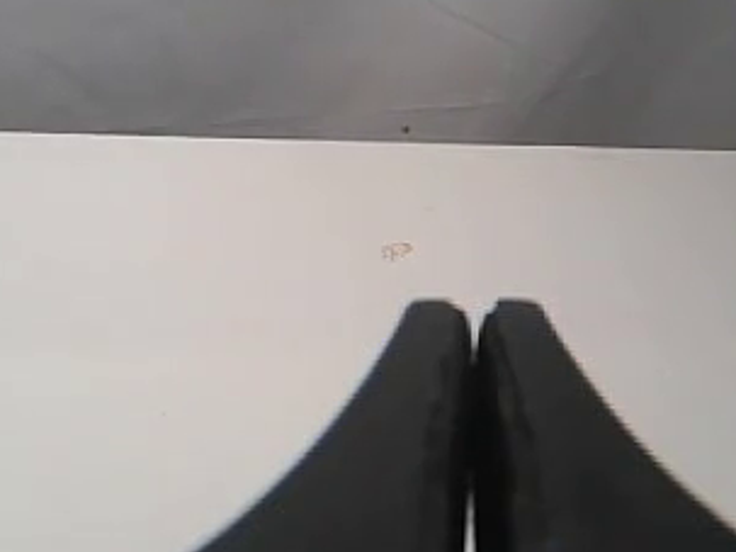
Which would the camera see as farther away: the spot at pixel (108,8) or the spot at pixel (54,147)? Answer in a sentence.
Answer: Checking the spot at pixel (108,8) against the spot at pixel (54,147), the farther from the camera turns out to be the spot at pixel (108,8).
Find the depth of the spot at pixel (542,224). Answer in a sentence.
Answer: Looking through the camera, the spot at pixel (542,224) is about 25.1 in away.
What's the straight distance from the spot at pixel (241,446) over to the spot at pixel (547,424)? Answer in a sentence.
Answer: The estimated distance from the spot at pixel (547,424) to the spot at pixel (241,446) is 15.3 in.
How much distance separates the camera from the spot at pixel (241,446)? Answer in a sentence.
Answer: The spot at pixel (241,446) has a depth from the camera of 18.6 in.
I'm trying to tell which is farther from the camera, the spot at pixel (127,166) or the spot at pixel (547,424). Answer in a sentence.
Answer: Of the pair the spot at pixel (127,166) and the spot at pixel (547,424), the one farther out is the spot at pixel (127,166).
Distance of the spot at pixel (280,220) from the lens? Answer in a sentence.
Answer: As far as I can tell, the spot at pixel (280,220) is 24.8 in from the camera.
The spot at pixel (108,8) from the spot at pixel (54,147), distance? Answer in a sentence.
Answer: The direct distance between the spot at pixel (108,8) and the spot at pixel (54,147) works out to 11.7 in.
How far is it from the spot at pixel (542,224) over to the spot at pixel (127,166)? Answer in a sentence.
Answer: As the crow flies, the spot at pixel (542,224) to the spot at pixel (127,166) is 9.1 in.
